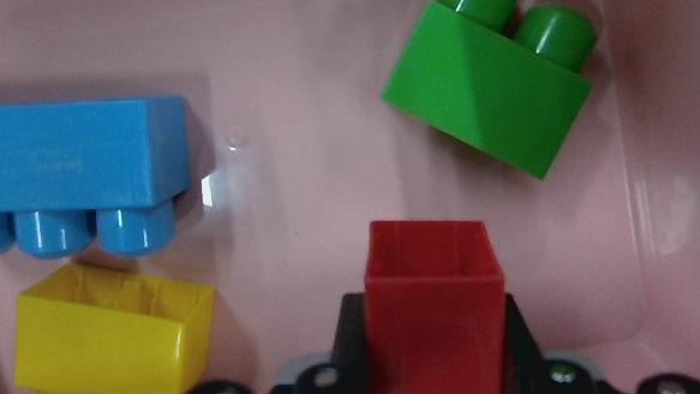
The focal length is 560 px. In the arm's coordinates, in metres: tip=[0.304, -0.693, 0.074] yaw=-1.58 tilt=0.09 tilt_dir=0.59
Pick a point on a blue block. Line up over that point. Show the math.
Blue block: at (105, 161)
Going straight down, the gripper lands at: (429, 331)
Offset right in the picture ≈ -0.110 m
Offset up in the picture ≈ 0.048 m
Picture right, in the arm's axes = (cos(yaw), sin(yaw)) = (cos(-1.58), sin(-1.58)) = (-0.009, -1.000)
Picture up, in the arm's axes = (-sin(yaw), cos(yaw)) = (1.000, -0.009)
Move = offset right × picture right + offset up × picture up = -0.110 × (-0.009, -1.000) + 0.048 × (1.000, -0.009) = (0.049, 0.110) m
Goal = tip + move = (0.304, -0.693) + (0.049, 0.110) = (0.353, -0.583) m
Distance to move = √(0.049² + 0.110²) = 0.120 m
Lined up to begin with (within 0.02 m)? 0.120 ≥ 0.02, so no
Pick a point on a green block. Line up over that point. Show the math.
Green block: at (495, 90)
Going straight down, the gripper lands at: (429, 331)
Offset right in the picture ≈ 0.023 m
Offset up in the picture ≈ 0.069 m
Picture right, in the arm's axes = (cos(yaw), sin(yaw)) = (cos(-1.58), sin(-1.58)) = (-0.009, -1.000)
Picture up, in the arm's axes = (-sin(yaw), cos(yaw)) = (1.000, -0.009)
Move = offset right × picture right + offset up × picture up = 0.023 × (-0.009, -1.000) + 0.069 × (1.000, -0.009) = (0.069, -0.024) m
Goal = tip + move = (0.304, -0.693) + (0.069, -0.024) = (0.373, -0.717) m
Distance to move = √(0.069² + (-0.024)²) = 0.073 m
Lined up to begin with (within 0.02 m)? 0.073 ≥ 0.02, so no
